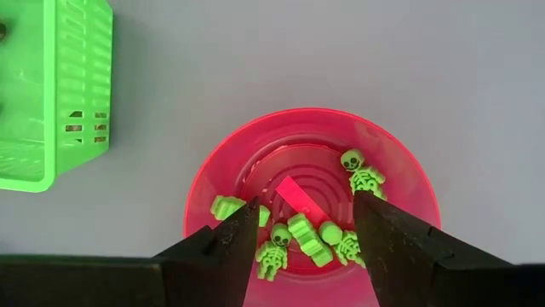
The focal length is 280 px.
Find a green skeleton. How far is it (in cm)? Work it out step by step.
Location: (271, 255)
Edges: (268, 280), (277, 223)
Apparent size = √((277 - 268)² + (280 - 223)²) = 58 px
Physical size ≈ 3.6 cm
Distance = focal length · physical size / apparent size = 280 · 3.6 / 58 = 17.4 cm
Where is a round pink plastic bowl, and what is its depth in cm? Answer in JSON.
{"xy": [292, 143], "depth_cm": 16.3}
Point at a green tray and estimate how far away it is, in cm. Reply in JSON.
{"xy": [55, 45], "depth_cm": 11.5}
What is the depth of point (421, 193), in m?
0.125
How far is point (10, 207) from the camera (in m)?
0.184
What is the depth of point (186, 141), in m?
0.173
